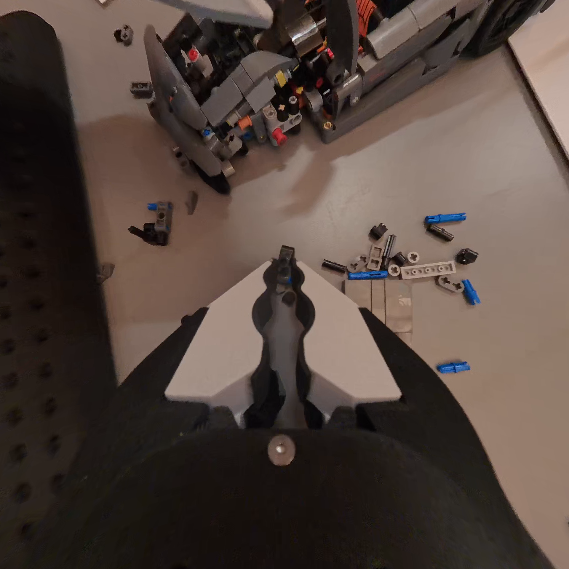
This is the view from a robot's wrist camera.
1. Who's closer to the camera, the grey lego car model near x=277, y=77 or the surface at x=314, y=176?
The grey lego car model near x=277, y=77.
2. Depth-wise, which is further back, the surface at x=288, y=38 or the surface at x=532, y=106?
The surface at x=532, y=106.
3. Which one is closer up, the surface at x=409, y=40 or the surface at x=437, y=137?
The surface at x=409, y=40.
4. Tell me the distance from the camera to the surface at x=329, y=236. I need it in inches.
6.5 inches.
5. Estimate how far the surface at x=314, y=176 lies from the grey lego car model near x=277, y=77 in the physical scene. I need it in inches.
2.3 inches.
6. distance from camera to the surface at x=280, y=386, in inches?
6.0 inches.
